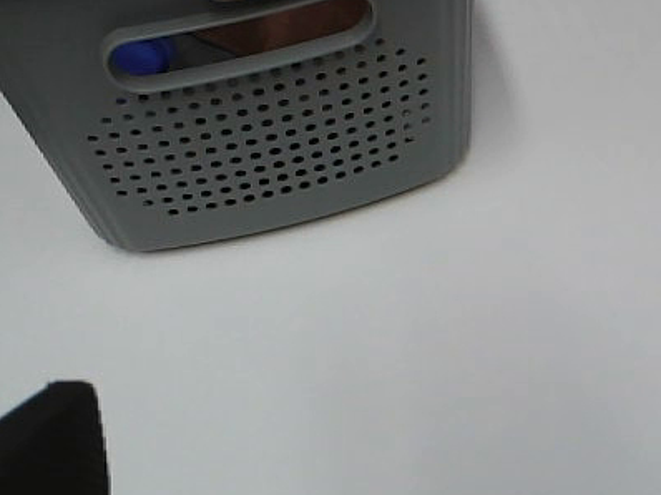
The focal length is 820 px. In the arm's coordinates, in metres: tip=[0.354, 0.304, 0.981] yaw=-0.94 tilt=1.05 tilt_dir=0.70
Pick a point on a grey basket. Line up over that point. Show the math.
Grey basket: pixel (279, 133)
Spot straight below the gripper: below the picture
Error right in the picture: about -0.074 m
Error up in the picture: about 0.241 m
Picture right, in the arm's axes = (cos(yaw), sin(yaw)) = (cos(-0.94), sin(-0.94)) = (0.590, -0.808)
Picture up, in the arm's axes = (-sin(yaw), cos(yaw)) = (0.808, 0.590)
Move = error right * picture right + error up * picture up = -0.074 * (0.590, -0.808) + 0.241 * (0.808, 0.590) = (0.151, 0.202) m
Target = tip + move = (0.354, 0.304) + (0.151, 0.202) = (0.505, 0.506) m
Distance to move = sqrt(0.151^2 + 0.202^2) = 0.252 m
Lined up before the move (within 0.02 m)? 0.252 >= 0.02, so no
